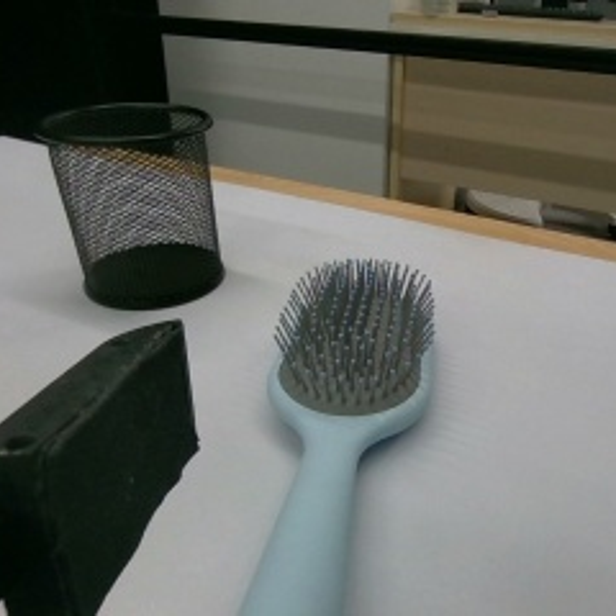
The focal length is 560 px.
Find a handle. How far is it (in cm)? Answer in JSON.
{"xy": [296, 586], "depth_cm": 15.0}
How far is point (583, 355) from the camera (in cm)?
29.7
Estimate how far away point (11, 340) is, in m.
0.285
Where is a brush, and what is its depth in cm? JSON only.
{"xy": [350, 378], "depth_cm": 22.3}
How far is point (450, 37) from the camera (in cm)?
107.5
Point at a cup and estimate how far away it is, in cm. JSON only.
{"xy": [127, 147], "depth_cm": 27.2}
